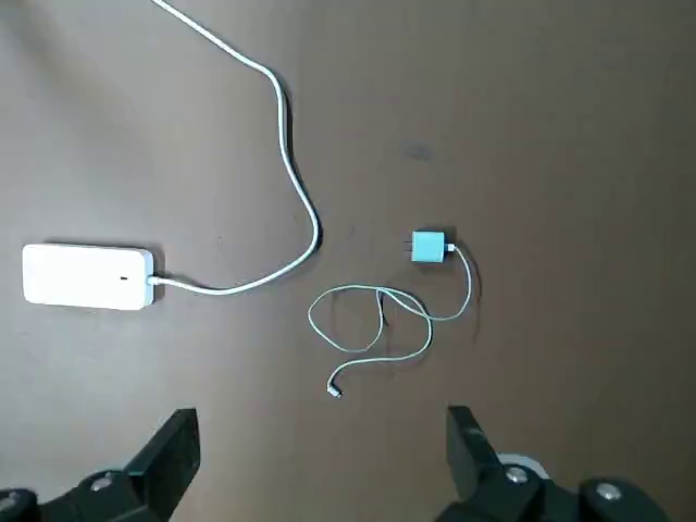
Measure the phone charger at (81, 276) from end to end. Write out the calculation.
Physical size ~ 18.5 cm
Edge pixels: (23, 273), (146, 280)
Size in pixels = sqrt((146 - 23)**2 + (280 - 273)**2) = 123 px
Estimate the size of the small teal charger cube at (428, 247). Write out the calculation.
Physical size ~ 4.6 cm
Edge pixels: (412, 247), (445, 247)
Size in pixels = 445 - 412 = 33 px
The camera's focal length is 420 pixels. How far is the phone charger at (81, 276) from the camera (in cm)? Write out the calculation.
Depth = focal length * physical size / size in pixels = 420 * 18.5 / 123 = 63.2 cm
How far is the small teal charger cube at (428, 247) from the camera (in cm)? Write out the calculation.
Depth = focal length * physical size / size in pixels = 420 * 4.6 / 33 = 58.5 cm
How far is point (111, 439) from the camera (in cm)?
66.7
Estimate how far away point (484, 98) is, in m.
0.587
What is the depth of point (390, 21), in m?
0.579
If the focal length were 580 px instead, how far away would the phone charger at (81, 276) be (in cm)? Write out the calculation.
Depth = focal length * physical size / size in pixels = 580 * 18.5 / 123 = 87.2 cm
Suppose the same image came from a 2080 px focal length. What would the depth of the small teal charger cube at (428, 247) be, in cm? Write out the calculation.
Depth = focal length * physical size / size in pixels = 2080 * 4.6 / 33 = 289.9 cm
